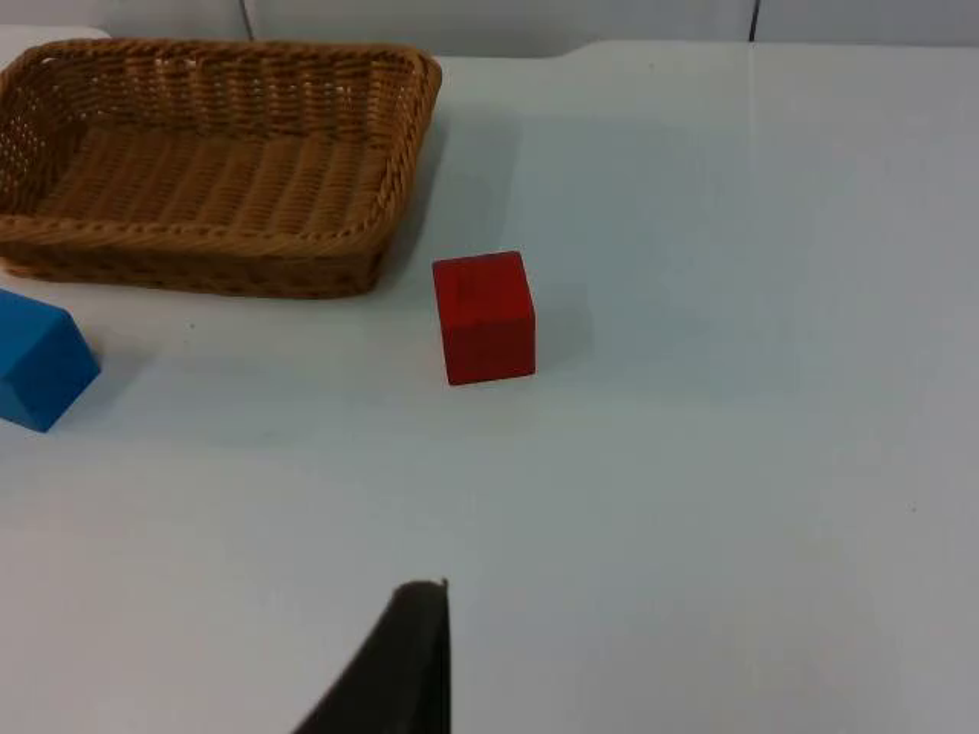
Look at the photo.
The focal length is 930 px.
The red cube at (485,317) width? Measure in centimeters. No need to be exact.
5

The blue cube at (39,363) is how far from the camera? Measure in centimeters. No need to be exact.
48

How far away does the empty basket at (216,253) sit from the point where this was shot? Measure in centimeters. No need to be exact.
50

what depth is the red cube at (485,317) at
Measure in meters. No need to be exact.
0.47

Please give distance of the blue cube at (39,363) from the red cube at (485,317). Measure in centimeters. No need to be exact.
23

